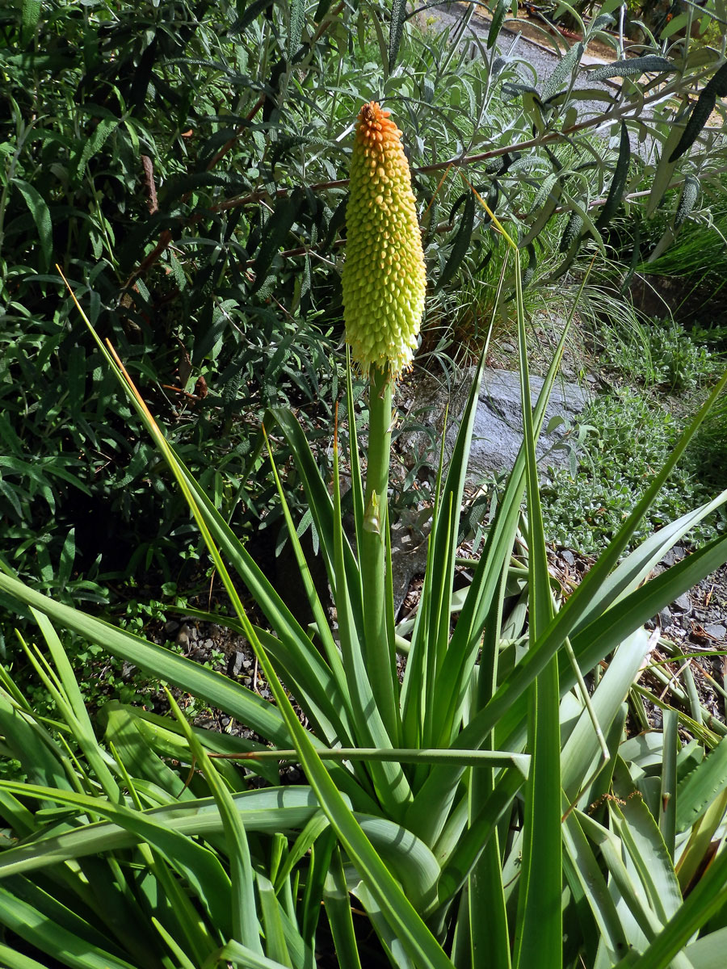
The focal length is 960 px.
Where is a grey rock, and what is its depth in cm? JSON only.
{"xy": [494, 420], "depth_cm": 135.0}
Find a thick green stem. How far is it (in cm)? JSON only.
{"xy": [376, 552], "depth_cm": 62.4}
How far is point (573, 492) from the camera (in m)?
1.268
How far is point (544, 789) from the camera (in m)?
0.529
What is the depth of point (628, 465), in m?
1.334
